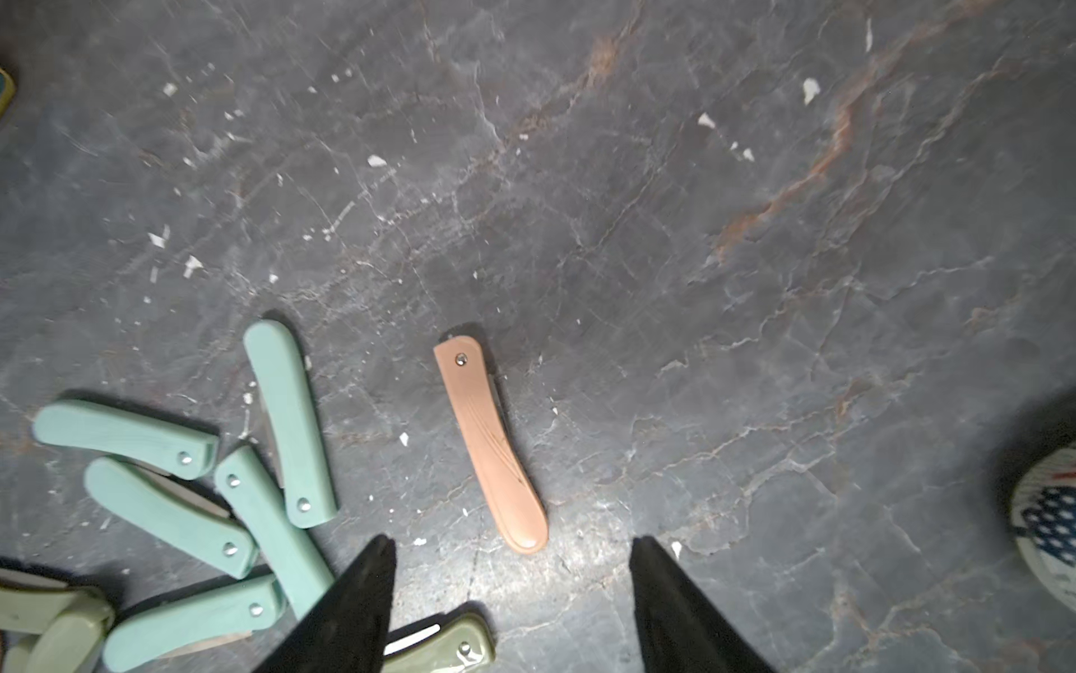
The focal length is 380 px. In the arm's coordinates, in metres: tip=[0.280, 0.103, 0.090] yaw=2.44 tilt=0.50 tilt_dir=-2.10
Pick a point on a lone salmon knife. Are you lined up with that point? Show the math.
Lone salmon knife: at (490, 442)
Spot straight below the gripper: (536, 456)
Gap right in the picture: about -0.021 m
Gap up in the picture: about 0.008 m
Picture right, in the arm's axes = (cos(yaw), sin(yaw)) = (cos(2.44), sin(2.44)) = (-0.764, 0.645)
Picture up, in the arm's axes = (-sin(yaw), cos(yaw)) = (-0.645, -0.764)
Move = gap right * picture right + gap up * picture up = -0.021 * (-0.764, 0.645) + 0.008 * (-0.645, -0.764) = (0.011, -0.020) m
New position = tip + move = (0.280, 0.103) + (0.011, -0.020) = (0.291, 0.083) m
Length of the move = sqrt(0.011^2 + (-0.020)^2) = 0.023 m
Lined up (within 0.02 m)? 0.023 >= 0.02, so no
